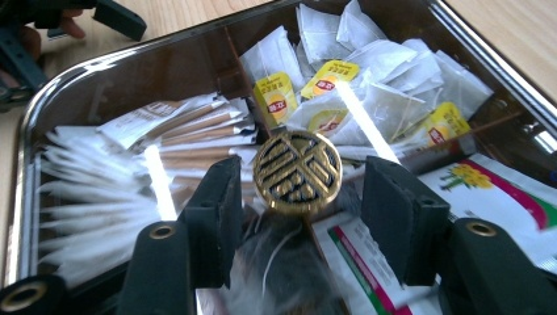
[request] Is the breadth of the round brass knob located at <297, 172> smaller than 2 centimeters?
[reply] Nope
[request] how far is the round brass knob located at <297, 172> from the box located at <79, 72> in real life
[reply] About 15.2 centimeters
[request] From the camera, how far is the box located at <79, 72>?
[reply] About 17.0 centimeters
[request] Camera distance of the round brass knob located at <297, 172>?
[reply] About 10.6 centimeters
